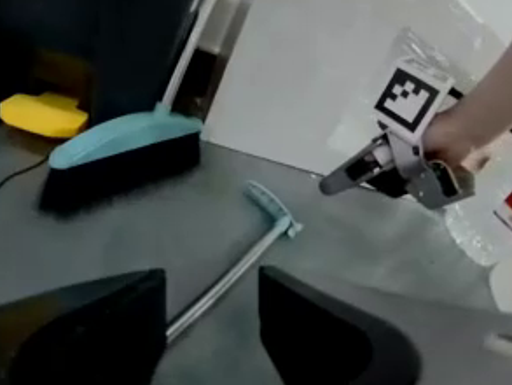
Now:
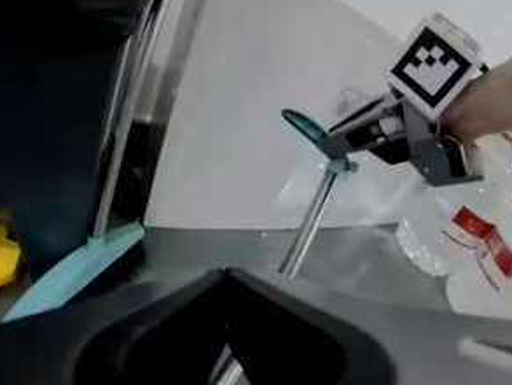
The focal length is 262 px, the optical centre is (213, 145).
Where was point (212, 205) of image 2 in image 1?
[267, 131]
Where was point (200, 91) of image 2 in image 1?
[272, 5]
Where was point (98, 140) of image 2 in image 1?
[190, 0]
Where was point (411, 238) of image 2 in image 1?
[462, 225]
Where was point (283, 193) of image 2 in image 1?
[336, 134]
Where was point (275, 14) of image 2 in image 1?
out of view
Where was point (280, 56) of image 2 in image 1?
out of view
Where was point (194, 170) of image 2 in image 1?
[257, 86]
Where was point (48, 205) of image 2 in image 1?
[133, 51]
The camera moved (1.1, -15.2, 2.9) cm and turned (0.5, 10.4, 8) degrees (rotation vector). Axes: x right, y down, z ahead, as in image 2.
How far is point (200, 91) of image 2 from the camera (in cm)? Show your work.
Same point in image 1: (272, 5)
Lens distortion: too large to triangulate
Depth by eye ≈ 37.4 cm
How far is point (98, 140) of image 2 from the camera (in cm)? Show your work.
Same point in image 1: (190, 0)
Lens distortion: too large to triangulate
Depth by eye ≈ 24.3 cm
